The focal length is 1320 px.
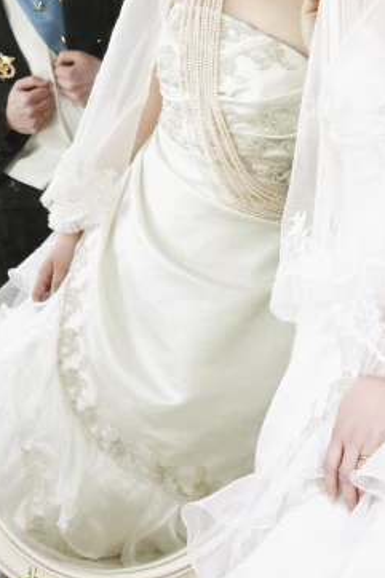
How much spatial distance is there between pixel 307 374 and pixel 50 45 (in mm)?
520

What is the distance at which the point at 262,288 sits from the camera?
180 cm

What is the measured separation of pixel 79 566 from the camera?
181 centimetres

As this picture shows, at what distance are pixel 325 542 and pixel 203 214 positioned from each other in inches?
21.1

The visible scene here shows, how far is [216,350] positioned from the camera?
5.89 feet

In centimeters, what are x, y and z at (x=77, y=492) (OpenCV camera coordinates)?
(-15, 27, 177)

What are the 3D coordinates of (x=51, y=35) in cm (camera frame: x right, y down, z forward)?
(-18, -32, 164)

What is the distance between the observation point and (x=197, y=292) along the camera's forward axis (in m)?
1.78

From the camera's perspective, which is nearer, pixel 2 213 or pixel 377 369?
pixel 377 369

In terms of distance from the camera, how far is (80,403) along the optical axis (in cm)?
175

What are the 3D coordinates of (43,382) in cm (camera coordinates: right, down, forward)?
(-19, 12, 173)

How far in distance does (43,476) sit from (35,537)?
0.09 metres

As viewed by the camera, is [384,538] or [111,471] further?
[111,471]

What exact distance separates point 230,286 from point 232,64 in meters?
0.30

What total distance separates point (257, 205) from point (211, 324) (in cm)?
17

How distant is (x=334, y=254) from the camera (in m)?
1.47

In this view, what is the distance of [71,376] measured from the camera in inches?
68.5

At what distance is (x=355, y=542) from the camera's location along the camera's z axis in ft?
4.39

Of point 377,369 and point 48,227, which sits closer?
point 377,369

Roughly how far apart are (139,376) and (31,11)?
50 cm

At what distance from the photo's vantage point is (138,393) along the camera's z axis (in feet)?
5.82
